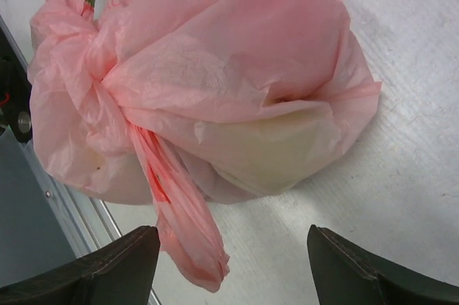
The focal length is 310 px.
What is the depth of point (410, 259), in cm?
23.4
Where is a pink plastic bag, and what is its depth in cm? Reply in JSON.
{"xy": [230, 98], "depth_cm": 16.5}
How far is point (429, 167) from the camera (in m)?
0.224
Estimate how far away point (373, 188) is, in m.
0.242
